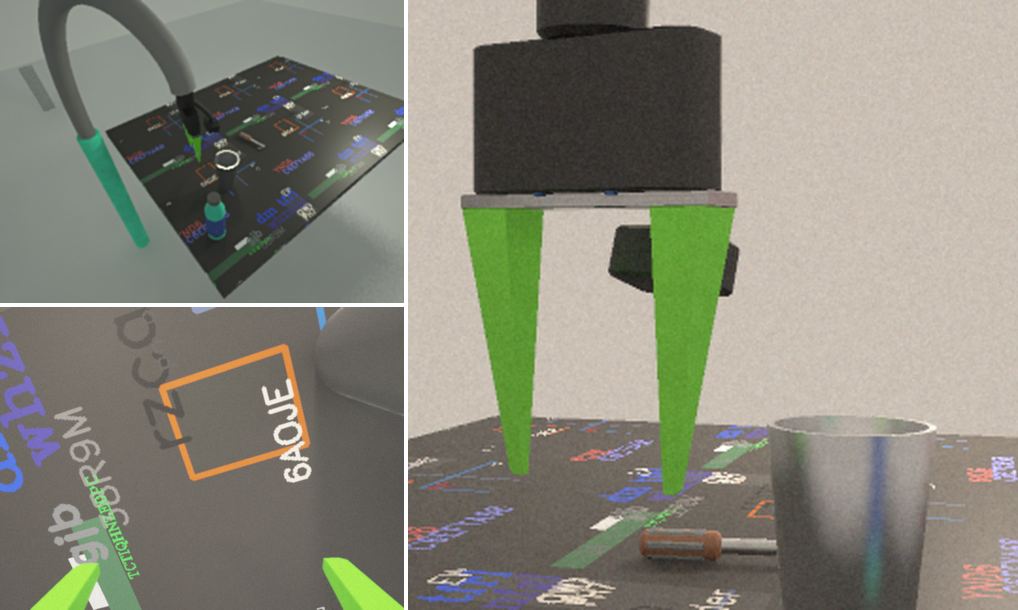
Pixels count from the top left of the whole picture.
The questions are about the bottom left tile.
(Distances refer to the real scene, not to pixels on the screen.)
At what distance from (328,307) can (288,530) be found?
128 millimetres

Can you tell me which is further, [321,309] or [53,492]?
[53,492]

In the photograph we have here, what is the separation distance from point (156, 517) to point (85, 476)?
5.1 cm

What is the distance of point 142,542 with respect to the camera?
187 millimetres

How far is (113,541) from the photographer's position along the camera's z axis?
188 mm

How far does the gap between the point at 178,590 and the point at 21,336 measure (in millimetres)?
181

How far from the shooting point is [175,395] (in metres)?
0.162

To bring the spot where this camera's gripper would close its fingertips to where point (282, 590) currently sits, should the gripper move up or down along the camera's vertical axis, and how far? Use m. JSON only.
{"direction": "down", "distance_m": 0.056}

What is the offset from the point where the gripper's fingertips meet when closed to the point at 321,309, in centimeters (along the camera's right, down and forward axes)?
(5.9, -11.0, 6.1)

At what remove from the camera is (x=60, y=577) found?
19.6 cm

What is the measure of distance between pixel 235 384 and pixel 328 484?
8.2 cm

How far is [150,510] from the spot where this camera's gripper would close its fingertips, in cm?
9.9

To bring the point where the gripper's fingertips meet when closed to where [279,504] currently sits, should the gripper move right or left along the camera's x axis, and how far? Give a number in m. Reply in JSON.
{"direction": "right", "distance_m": 0.046}

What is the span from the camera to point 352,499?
0.176m

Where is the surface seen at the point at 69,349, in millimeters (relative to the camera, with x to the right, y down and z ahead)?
(-72, -60, 157)

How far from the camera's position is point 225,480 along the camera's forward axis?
0.574 feet

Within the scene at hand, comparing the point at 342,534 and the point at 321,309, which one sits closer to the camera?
the point at 321,309

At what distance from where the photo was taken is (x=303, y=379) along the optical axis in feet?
0.519

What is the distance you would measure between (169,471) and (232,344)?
0.081 m

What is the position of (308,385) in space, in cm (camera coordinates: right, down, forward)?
(5.9, -4.0, 15.9)

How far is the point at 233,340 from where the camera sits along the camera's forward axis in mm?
154

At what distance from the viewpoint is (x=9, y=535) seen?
18.8 centimetres

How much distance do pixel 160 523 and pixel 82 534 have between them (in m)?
0.052

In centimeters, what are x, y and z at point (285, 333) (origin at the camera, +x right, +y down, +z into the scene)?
(4.4, -6.6, 15.2)
